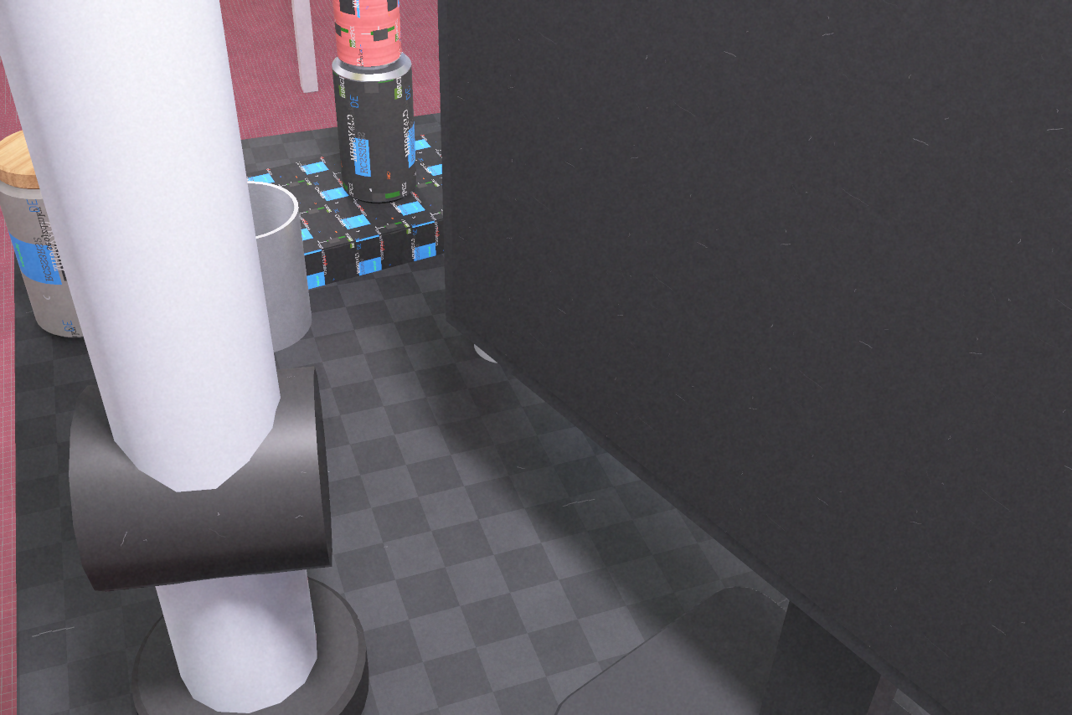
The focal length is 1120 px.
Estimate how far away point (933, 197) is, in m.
0.38
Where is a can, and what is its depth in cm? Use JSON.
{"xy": [376, 131], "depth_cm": 94.4}
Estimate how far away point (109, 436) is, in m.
0.49
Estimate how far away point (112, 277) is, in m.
0.41
